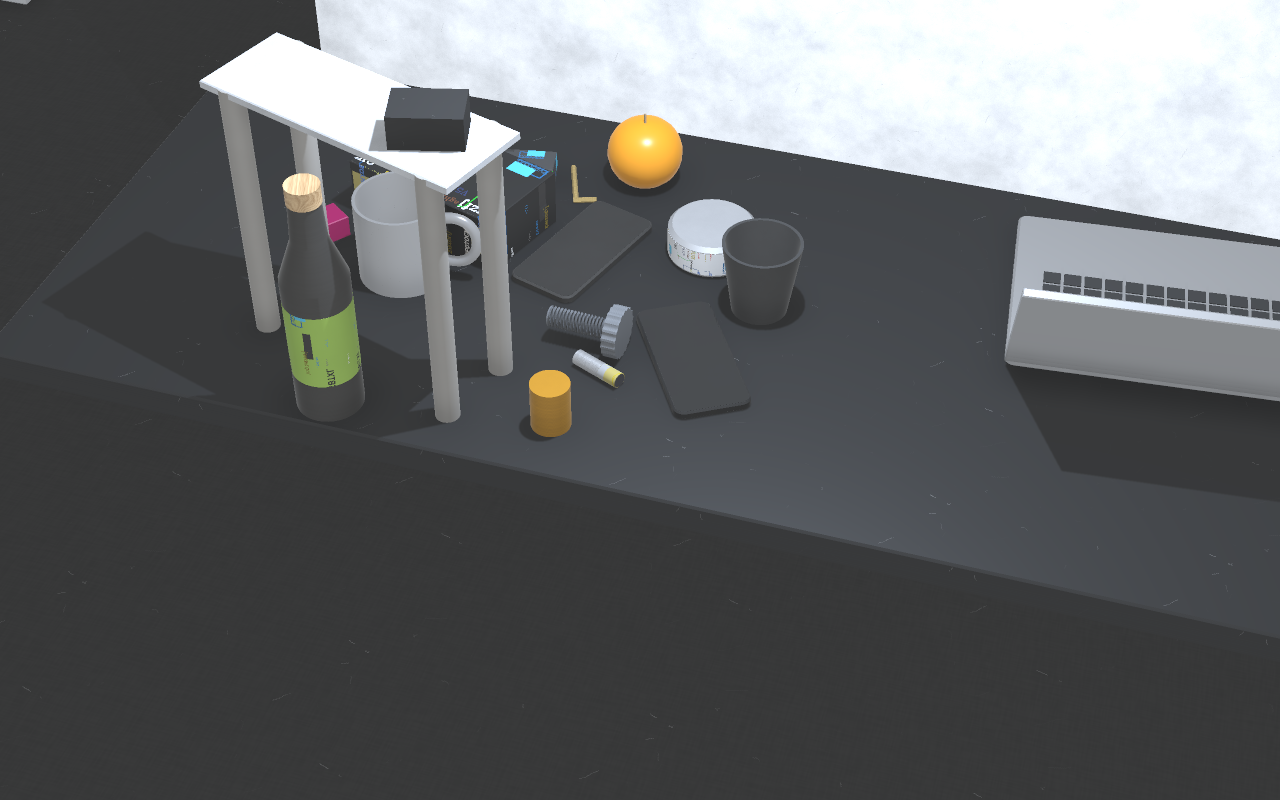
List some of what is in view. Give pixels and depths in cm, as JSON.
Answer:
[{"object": "block", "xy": [427, 119], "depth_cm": 151.0}, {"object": "hex key", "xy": [575, 189], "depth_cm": 192.3}]

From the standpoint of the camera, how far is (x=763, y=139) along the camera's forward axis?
224.5 centimetres

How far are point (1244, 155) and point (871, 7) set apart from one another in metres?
0.431

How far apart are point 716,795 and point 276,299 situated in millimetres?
771

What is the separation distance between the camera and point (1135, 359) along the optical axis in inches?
65.26

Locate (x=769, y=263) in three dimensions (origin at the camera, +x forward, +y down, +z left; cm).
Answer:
(179.3, -12.7, -12.0)

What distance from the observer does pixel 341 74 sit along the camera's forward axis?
1.612m

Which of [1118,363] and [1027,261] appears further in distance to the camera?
[1027,261]

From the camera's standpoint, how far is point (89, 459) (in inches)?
99.31

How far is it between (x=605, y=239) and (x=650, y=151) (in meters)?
0.102

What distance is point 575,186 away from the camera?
1.927 m

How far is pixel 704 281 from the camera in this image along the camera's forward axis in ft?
5.982

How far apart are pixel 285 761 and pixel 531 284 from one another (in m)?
0.691

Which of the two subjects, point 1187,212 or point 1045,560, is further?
point 1187,212

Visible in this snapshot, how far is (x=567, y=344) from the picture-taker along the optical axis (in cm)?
175.4

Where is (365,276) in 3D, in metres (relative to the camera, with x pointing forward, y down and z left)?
(1.806, -0.116, 0.257)

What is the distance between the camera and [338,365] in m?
1.638

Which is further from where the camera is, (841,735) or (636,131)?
(841,735)
